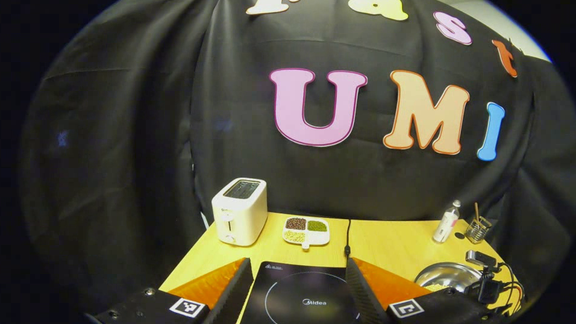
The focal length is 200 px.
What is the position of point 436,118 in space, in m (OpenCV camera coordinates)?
(0.490, -0.179, 0.490)

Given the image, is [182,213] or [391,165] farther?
[182,213]

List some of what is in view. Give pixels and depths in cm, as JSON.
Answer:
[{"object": "induction cooktop", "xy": [300, 311], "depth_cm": 25.1}]

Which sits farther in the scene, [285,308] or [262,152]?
[262,152]

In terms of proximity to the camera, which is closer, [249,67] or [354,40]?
[354,40]

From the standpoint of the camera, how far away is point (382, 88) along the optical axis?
0.517 meters

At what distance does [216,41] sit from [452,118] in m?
0.930

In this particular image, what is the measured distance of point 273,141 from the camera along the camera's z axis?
2.105 ft

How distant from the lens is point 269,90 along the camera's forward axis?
0.598 metres

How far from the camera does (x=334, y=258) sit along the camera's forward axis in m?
0.460

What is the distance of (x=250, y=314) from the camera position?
0.239 metres

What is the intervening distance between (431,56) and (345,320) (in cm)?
87.8

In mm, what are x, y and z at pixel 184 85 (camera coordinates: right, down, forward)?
(-391, -332, 599)

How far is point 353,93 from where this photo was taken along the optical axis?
537mm

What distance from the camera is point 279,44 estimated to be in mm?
542

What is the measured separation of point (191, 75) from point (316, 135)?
1.803 feet

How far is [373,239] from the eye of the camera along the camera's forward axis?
0.540 m

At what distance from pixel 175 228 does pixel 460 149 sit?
1.169 m
